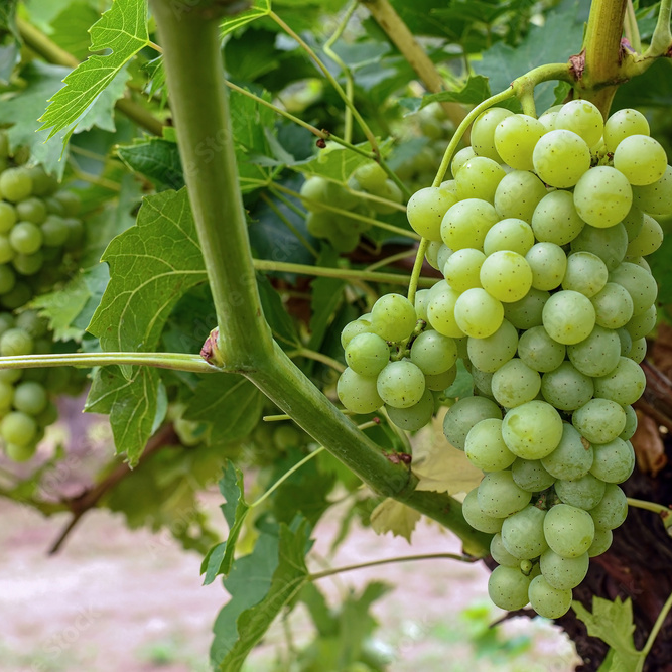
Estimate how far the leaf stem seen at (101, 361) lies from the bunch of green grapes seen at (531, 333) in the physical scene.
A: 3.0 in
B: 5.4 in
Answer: B
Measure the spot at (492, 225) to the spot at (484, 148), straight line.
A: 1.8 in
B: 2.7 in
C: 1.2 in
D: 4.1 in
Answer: C
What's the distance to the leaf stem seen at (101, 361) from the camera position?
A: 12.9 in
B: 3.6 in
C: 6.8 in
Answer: A
